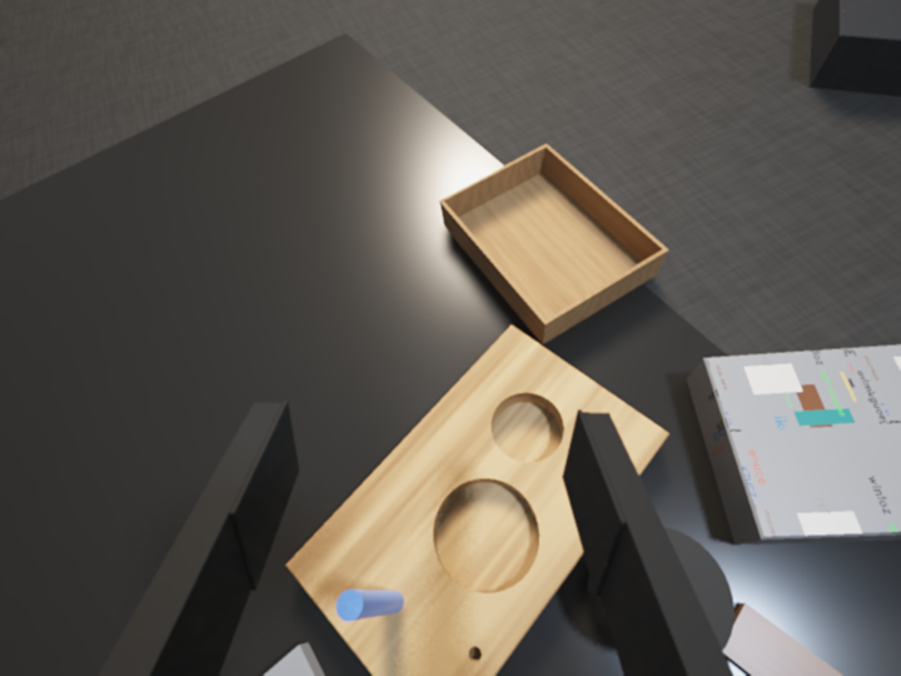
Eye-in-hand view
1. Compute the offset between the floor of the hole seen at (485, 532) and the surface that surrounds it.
0.3 inches
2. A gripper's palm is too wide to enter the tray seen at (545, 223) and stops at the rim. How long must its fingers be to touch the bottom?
0.7 inches
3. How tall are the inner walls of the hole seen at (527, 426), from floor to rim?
0.4 inches
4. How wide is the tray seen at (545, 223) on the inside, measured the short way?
2.6 inches
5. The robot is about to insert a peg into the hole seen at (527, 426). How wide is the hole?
1.1 inches
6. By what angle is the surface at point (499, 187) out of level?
89°
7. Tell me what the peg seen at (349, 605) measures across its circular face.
0.3 inches
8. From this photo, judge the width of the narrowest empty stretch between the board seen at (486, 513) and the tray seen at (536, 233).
0.3 inches
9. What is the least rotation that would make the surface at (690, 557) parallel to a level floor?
0°
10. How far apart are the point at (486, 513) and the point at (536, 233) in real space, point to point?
5.7 inches
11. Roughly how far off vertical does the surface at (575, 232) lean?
90°
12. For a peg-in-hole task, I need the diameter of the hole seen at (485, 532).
1.5 inches
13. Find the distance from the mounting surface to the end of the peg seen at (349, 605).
2.0 inches
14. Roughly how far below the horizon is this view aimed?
60°
